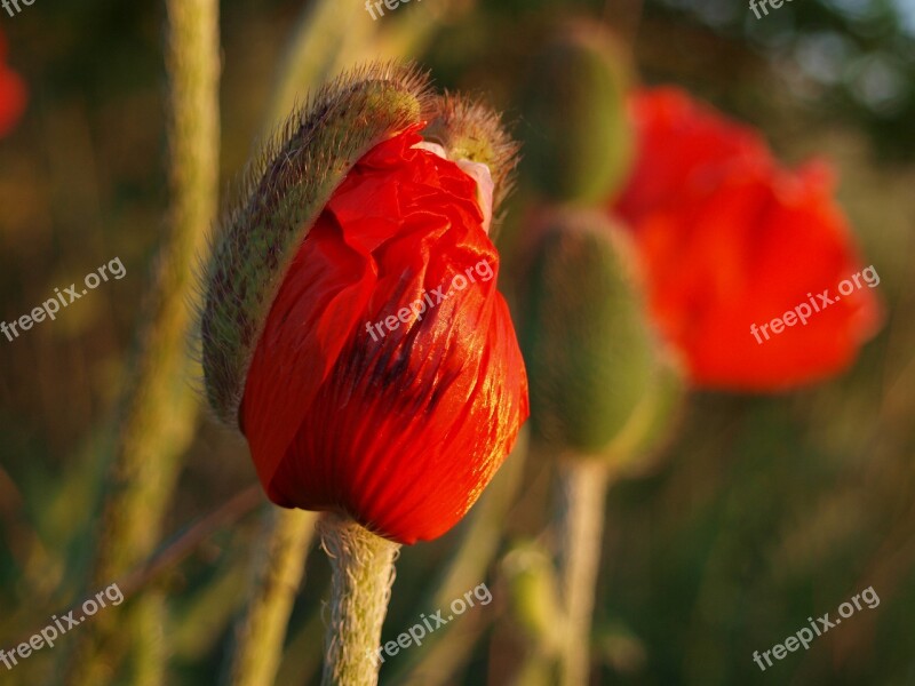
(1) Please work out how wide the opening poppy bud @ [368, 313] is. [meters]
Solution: Roughly 0.015 m.
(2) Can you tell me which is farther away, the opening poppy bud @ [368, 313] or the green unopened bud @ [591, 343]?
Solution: I'd go with the green unopened bud.
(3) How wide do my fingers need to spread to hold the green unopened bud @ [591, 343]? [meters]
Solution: Maybe 0.011 m.
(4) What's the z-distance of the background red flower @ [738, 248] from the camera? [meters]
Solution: I'd estimate 0.181 m.
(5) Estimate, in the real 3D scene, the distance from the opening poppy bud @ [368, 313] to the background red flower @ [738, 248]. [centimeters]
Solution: My estimate is 10.3 cm.
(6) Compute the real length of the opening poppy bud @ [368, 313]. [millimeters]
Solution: close to 24 mm
